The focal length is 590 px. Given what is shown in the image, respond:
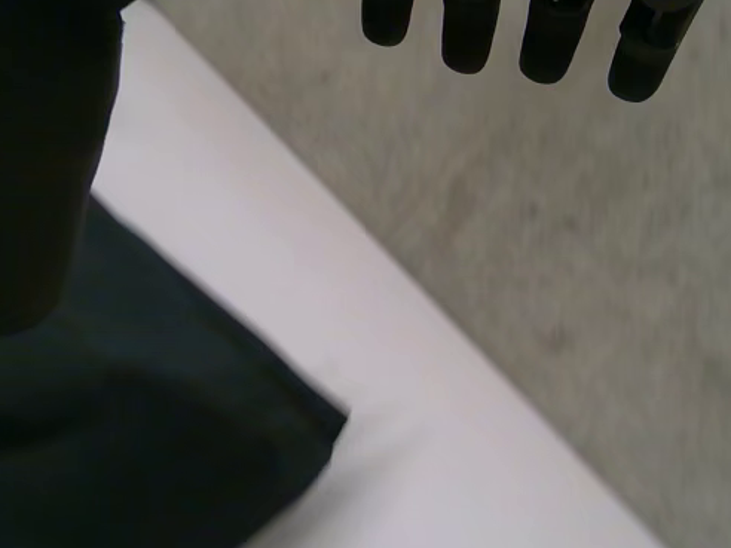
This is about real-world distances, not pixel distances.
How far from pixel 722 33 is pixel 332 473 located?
0.515m

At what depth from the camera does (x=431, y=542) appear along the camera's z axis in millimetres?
365

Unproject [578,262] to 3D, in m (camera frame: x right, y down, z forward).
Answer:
(0.220, -0.012, 0.607)

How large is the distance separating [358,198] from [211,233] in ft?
0.891

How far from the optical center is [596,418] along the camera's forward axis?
1.999ft

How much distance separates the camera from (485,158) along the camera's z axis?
647 mm

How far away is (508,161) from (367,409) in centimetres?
33.7

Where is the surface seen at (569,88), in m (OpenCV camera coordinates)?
(0.209, -0.190, 0.600)

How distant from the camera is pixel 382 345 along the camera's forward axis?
20.62 inches

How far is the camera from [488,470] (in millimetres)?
474

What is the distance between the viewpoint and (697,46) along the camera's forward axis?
54.1 centimetres

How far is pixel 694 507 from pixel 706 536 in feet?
0.098

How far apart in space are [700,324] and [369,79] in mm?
452

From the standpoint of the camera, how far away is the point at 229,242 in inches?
19.64

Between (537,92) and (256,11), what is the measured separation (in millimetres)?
407

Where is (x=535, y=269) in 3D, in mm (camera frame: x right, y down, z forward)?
(182, -5, 629)

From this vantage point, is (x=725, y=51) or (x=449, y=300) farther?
(x=449, y=300)

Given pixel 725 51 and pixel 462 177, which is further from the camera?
pixel 462 177

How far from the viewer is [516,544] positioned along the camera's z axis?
1.384 ft

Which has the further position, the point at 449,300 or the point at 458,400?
the point at 449,300

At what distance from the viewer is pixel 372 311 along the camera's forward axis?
0.561m
